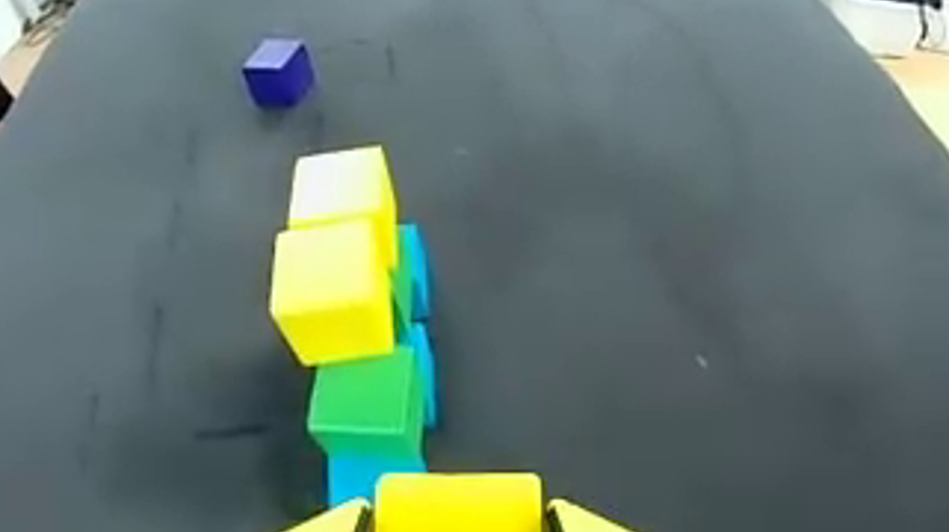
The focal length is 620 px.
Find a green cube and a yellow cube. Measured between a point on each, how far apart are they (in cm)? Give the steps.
Green cube: at (365, 400), depth ~ 18.4 cm
Yellow cube: at (332, 311), depth ~ 17.2 cm
Gap in the image plane ~ 2.9 cm
Depth gap = 18.4 - 17.2 = 1.2 cm
Total distance = sqrt(gap in the image plane**2 + depth gap**2) = sqrt(2.9**2 + 1.2**2) = 3.1 cm
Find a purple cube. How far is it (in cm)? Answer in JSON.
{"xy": [282, 75], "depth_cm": 34.9}
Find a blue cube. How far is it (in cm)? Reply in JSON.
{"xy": [353, 474], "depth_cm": 19.6}
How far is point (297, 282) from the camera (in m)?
0.17
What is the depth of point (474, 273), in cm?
28.1
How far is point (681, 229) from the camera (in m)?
0.28
